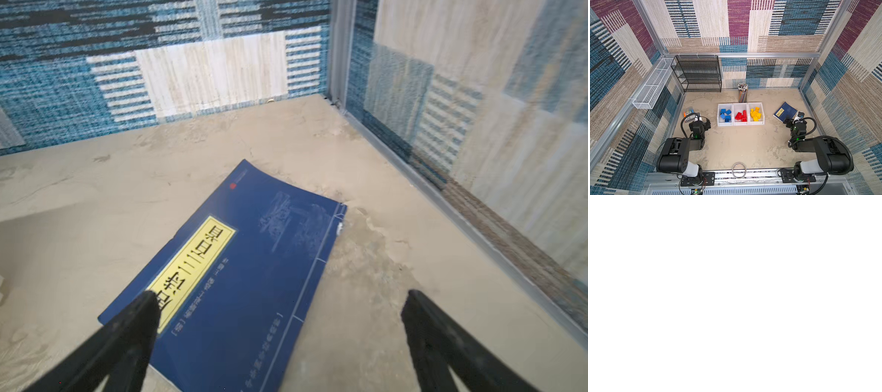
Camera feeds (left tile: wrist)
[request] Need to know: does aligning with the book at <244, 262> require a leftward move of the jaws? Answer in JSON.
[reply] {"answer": true}
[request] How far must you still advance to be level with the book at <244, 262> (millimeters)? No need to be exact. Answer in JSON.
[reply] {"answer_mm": 96}
